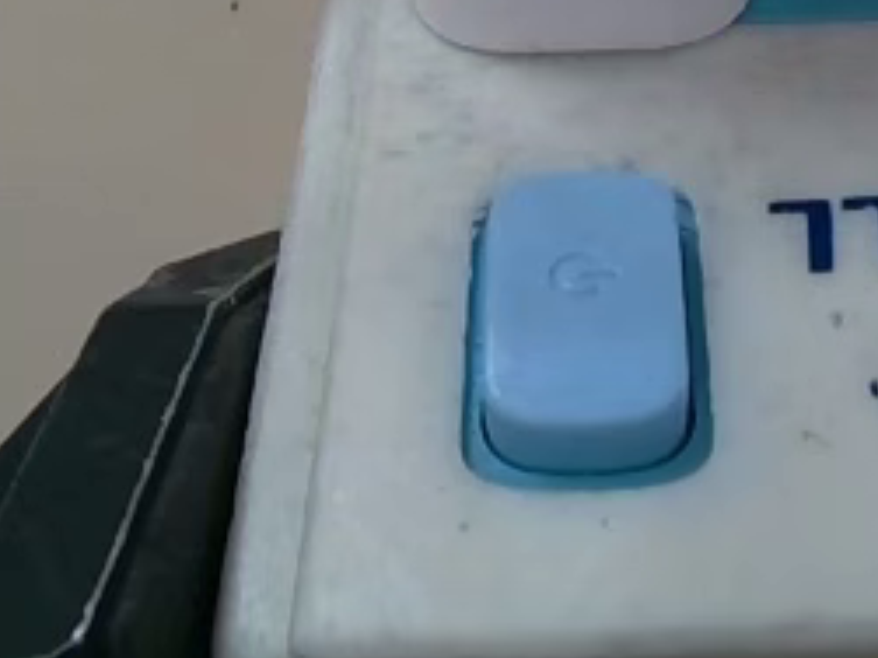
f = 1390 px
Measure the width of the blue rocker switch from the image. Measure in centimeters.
I'd estimate 1.1 cm.
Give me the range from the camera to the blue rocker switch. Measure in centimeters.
Depth: 7.1 cm.
